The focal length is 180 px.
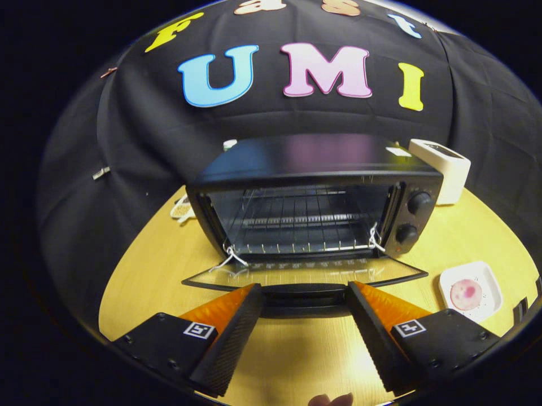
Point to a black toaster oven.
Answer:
(313,191)

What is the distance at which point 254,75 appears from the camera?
20.42 inches

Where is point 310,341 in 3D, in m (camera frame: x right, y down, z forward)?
(0.042, 0.221, 0.183)

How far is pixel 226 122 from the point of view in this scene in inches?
24.82

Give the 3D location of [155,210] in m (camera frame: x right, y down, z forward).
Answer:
(-0.586, 0.032, 0.798)

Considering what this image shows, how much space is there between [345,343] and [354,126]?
2.572ft

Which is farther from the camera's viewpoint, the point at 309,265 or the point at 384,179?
the point at 309,265

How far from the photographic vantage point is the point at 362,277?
0.257m

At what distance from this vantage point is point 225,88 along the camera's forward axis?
0.546m

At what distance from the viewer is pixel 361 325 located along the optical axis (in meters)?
0.083

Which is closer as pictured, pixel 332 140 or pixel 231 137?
pixel 332 140

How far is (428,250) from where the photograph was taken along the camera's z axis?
10.15 inches

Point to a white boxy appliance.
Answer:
(444,166)

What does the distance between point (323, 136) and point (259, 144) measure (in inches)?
5.08

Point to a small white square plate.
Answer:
(486, 276)

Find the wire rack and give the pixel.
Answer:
(300,223)

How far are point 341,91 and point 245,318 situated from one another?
30.82 inches

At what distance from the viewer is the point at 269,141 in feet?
1.134

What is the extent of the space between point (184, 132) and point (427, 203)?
790mm

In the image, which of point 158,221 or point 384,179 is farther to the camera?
point 158,221

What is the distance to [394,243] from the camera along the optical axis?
9.63 inches
